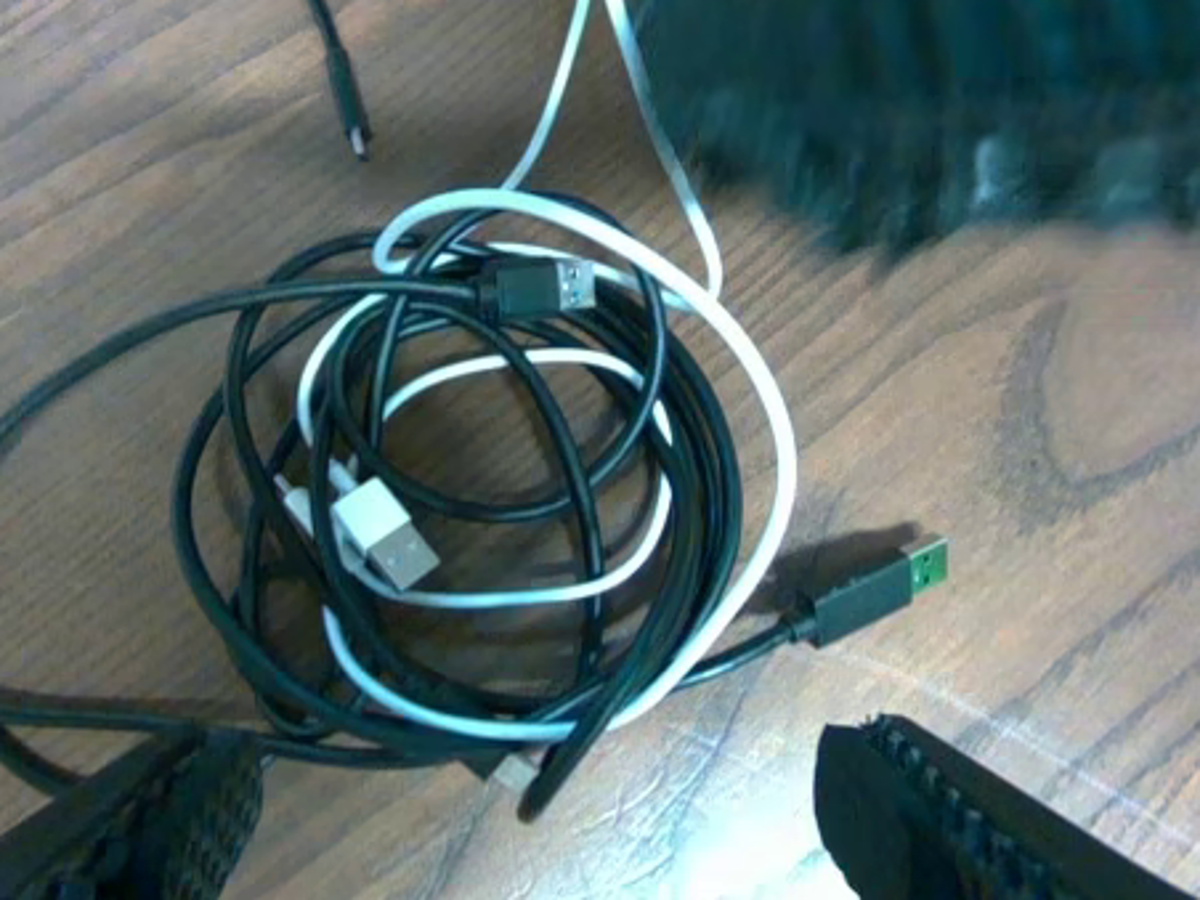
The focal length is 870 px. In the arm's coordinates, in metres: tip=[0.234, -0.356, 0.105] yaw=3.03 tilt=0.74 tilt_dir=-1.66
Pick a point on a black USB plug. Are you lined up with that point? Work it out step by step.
Black USB plug: pixel (834, 614)
Where the gripper would land if lowered vertically: (540, 752)
Offset right in the image: about 0.068 m
Offset up in the image: about 0.031 m
Image right, in the arm's axes = (cos(yaw), sin(yaw)) = (cos(3.03), sin(3.03)) = (-0.994, 0.111)
Image up, in the arm's axes = (-sin(yaw), cos(yaw)) = (-0.111, -0.994)
Move = offset right * image right + offset up * image up = 0.068 * (-0.994, 0.111) + 0.031 * (-0.111, -0.994) = (-0.071, -0.023) m
New position = tip + move = (0.234, -0.356) + (-0.071, -0.023) = (0.163, -0.379) m
Length of the move = sqrt((-0.071)^2 + (-0.023)^2) = 0.075 m
Lined up (within 0.02 m)? 0.075 >= 0.02, so no
